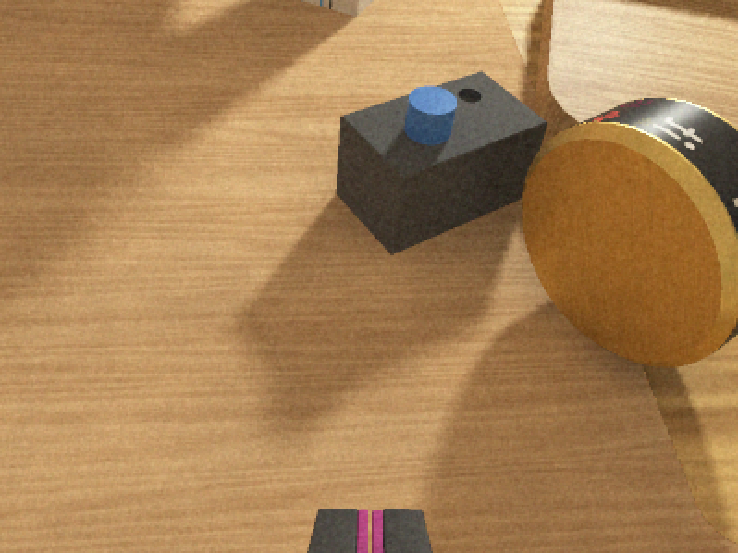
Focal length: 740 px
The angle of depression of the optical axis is 48°.
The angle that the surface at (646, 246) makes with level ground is 90°.
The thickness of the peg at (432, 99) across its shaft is 0.02 meters.
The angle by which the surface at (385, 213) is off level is 90°.
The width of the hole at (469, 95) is 0.01 meters.
